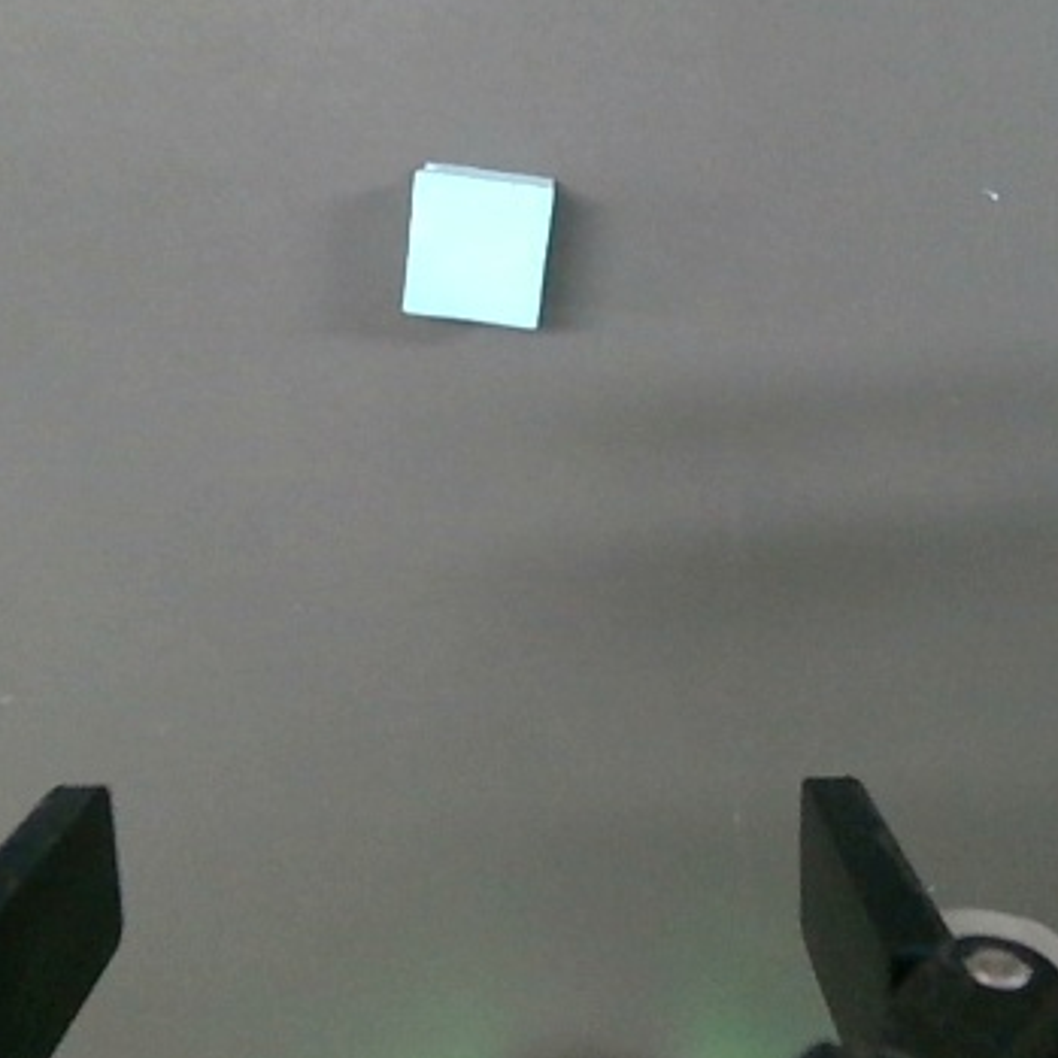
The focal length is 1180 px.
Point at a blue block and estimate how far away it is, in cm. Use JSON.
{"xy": [477, 241], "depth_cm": 48.5}
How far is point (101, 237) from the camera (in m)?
0.544
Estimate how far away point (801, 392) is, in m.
0.566
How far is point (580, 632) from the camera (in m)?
0.595
